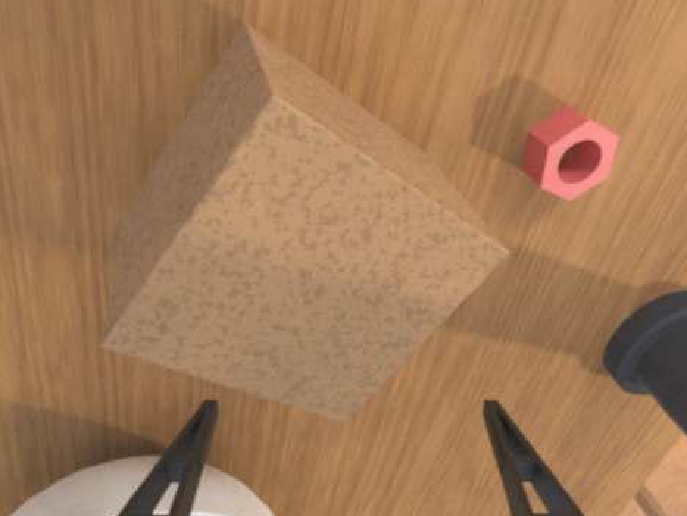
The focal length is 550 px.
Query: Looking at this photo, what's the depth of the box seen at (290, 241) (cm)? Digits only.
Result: 17.7
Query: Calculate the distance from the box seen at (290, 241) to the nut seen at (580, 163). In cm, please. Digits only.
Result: 18.6
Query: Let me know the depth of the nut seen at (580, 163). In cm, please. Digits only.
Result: 28.8
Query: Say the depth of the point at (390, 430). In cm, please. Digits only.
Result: 39.8
